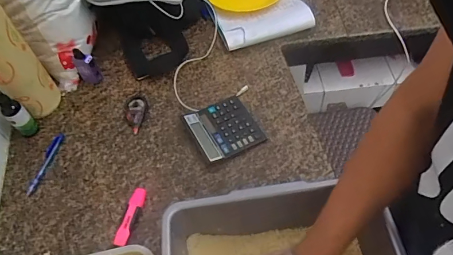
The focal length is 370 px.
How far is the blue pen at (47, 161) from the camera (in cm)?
71.9
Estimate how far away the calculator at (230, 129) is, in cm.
72.3
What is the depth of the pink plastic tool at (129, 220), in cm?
63.4
